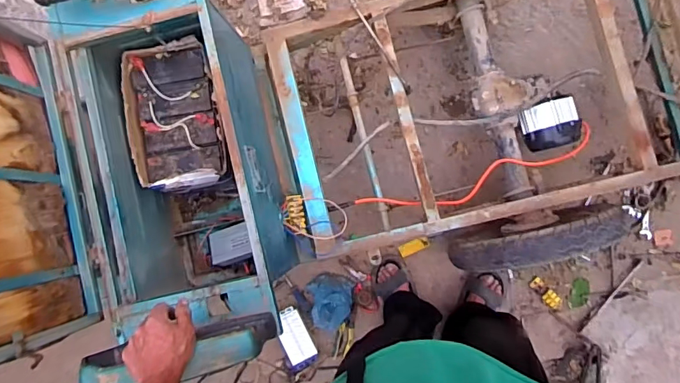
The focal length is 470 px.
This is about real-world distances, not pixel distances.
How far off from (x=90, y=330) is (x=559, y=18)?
1907mm

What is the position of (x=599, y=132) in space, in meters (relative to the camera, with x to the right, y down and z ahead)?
(0.783, -0.178, 1.412)

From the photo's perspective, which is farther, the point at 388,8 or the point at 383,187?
the point at 383,187

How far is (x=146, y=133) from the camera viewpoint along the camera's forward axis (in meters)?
1.088

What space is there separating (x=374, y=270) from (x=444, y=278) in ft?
0.708

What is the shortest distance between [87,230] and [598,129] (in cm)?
139.8

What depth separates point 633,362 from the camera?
52.82 inches

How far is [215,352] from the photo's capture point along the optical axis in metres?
0.726

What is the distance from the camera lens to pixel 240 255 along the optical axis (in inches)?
47.22

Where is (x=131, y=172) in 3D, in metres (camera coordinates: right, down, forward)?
(-0.479, -0.045, 1.075)

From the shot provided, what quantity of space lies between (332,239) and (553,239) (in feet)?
1.645

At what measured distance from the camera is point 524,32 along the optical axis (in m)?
1.446

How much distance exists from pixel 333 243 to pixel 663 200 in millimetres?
1024

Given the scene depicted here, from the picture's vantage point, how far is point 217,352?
2.378ft

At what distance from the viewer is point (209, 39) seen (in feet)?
3.065

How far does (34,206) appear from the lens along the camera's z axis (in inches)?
33.00

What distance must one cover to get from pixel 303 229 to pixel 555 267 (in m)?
0.816

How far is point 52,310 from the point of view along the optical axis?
0.827 metres

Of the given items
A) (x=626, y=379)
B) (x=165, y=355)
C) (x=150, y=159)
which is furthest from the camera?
(x=626, y=379)

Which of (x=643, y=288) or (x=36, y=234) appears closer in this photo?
(x=36, y=234)

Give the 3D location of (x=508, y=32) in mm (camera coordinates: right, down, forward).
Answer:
(523, -492, 1451)

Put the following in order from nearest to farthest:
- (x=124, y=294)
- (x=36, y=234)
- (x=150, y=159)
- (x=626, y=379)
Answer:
(x=36, y=234) < (x=124, y=294) < (x=150, y=159) < (x=626, y=379)

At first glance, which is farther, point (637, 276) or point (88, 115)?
point (637, 276)
